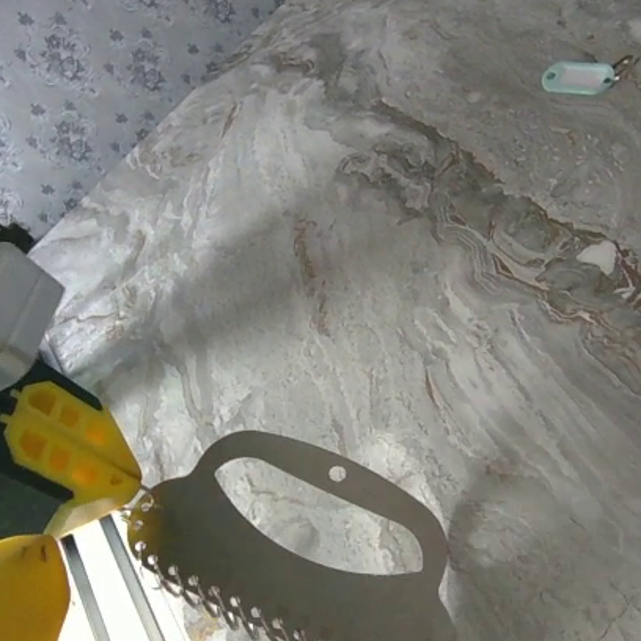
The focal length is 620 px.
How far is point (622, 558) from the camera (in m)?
0.241
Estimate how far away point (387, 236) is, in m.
0.402
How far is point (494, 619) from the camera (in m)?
0.252
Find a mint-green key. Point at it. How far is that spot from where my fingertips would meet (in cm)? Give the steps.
Where the fingertips would meet: pixel (370, 561), depth ≈ 9.3 cm
Mint-green key: pixel (582, 77), depth ≈ 39.4 cm
Forward = object depth - fingertip depth = 39.4 - 9.3 = 30.1 cm
Right of the fingertips ≈ 14.0 cm
Down from the fingertips ≈ -19.8 cm
Total distance = √(forward² + right² + down²) = √(30.1² + 14.0² + (-19.8)²) = 38.7 cm
